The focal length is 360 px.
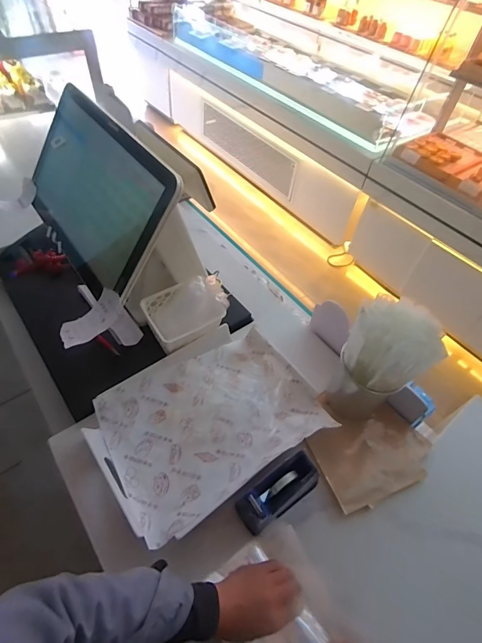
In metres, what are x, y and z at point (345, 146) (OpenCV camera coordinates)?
(0.593, -1.002, 2.023)

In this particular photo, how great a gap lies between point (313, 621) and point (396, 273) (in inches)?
76.65

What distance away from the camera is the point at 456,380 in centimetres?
214.2

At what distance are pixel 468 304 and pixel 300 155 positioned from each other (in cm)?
135.2

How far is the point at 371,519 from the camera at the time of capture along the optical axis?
62.5 cm

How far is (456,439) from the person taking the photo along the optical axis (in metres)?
0.719

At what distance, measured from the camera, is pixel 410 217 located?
1.897 metres

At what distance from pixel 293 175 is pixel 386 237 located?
775 mm

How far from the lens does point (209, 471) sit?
0.621m

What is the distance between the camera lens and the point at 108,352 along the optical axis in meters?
0.744

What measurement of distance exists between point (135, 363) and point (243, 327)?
24.6cm

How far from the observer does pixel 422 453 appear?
670 millimetres

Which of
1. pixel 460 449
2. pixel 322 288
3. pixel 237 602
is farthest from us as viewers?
pixel 322 288

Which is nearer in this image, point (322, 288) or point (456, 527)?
point (456, 527)

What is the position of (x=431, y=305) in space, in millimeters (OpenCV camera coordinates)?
(1075, -92, 2035)

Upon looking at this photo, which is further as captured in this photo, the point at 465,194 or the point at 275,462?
the point at 465,194

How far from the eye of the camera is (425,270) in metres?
1.970

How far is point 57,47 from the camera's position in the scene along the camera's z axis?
1.344 m

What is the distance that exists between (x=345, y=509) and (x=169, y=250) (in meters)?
0.549

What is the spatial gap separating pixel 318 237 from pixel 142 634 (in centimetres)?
233.3

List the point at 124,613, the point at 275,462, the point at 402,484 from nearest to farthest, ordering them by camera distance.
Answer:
the point at 124,613, the point at 275,462, the point at 402,484

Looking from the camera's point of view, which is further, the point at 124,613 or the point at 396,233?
the point at 396,233

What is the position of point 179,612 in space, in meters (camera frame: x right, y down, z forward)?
(-0.071, 0.332, 0.424)
